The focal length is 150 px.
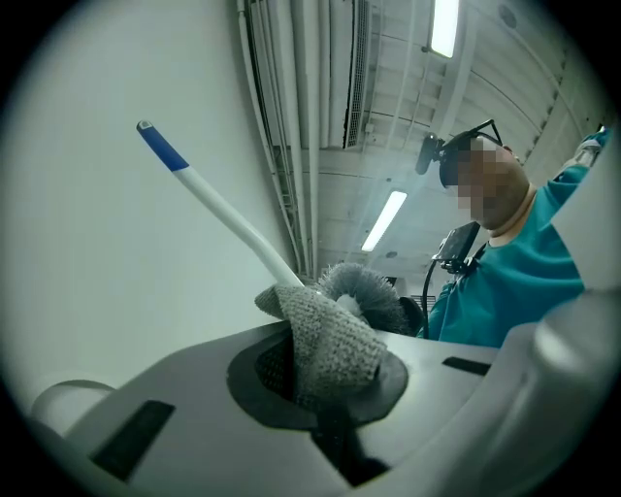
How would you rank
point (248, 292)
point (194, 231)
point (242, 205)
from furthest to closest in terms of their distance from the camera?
point (248, 292) → point (242, 205) → point (194, 231)

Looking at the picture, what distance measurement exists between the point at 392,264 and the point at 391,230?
1.141m

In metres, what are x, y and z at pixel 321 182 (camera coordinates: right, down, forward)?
(0.151, -0.837, 1.789)

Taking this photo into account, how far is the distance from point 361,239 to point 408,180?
1314 millimetres

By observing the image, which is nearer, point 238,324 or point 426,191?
point 238,324

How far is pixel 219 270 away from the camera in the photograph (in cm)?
86.9

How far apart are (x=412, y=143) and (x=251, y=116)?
1.555 metres

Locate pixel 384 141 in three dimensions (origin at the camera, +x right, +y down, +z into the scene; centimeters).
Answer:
(76.4, -108.2, 120.9)

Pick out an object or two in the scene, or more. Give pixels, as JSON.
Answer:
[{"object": "cloth", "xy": [325, 340]}]

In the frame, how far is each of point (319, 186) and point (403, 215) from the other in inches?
51.13

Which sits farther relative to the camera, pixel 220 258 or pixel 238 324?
pixel 238 324

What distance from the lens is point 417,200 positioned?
1695 mm

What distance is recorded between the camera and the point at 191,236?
62.4 centimetres

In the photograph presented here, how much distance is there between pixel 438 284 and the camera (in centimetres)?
310.3

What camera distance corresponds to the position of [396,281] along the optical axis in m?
3.455

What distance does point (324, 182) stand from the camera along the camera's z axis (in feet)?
5.873

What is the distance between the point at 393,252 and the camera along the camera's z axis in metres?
2.300

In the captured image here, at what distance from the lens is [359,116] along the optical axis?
955mm
